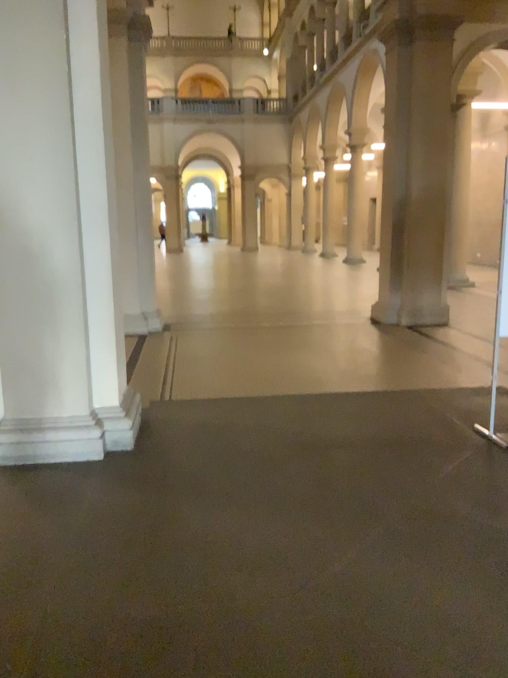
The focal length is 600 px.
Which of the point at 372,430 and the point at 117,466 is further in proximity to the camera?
the point at 372,430

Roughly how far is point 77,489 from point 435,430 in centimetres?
255

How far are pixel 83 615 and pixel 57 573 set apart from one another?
0.35 metres

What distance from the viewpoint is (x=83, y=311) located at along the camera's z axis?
4.01 meters

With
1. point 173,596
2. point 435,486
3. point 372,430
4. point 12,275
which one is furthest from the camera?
point 372,430

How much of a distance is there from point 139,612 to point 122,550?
490mm

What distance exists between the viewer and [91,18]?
3.81 m

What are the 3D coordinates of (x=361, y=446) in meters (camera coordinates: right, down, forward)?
(0.74, 0.74, 4.15)

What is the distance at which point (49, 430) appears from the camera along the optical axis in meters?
4.04

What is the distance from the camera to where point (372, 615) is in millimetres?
2380

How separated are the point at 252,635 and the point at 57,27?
353 centimetres

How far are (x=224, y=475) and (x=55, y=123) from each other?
2.42 meters

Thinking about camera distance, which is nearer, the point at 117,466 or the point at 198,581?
the point at 198,581

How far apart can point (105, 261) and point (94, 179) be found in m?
0.55

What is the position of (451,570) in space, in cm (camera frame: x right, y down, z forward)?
(88, 103, 268)

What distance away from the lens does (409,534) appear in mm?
2995

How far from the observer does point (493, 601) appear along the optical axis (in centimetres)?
246

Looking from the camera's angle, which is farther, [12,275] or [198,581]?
[12,275]

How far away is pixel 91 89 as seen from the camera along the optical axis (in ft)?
12.6

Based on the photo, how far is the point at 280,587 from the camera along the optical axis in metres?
2.58

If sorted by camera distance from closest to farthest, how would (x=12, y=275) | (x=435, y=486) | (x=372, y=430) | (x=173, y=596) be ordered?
(x=173, y=596)
(x=435, y=486)
(x=12, y=275)
(x=372, y=430)

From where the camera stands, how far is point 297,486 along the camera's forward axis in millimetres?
3557

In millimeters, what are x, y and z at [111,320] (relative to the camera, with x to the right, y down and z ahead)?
(-1014, -134, 4255)
